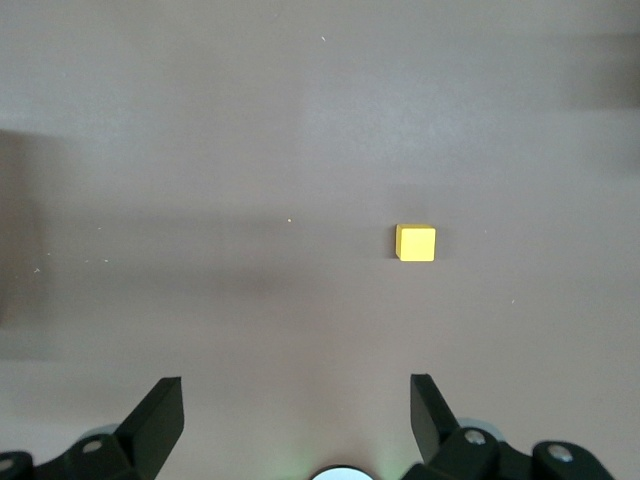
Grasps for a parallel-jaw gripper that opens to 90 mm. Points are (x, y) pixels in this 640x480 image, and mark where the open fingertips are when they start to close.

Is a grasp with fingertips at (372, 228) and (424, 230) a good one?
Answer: No

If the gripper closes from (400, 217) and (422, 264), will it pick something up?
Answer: Yes

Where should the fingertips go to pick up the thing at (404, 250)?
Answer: [[390, 240], [436, 240]]

